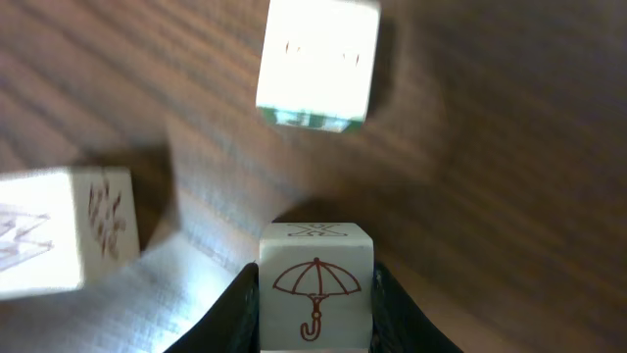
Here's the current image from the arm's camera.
Prompt: Give the straight-line distance between the block at pixel (x=69, y=224) and the tool tip.
Response: 0.067 metres

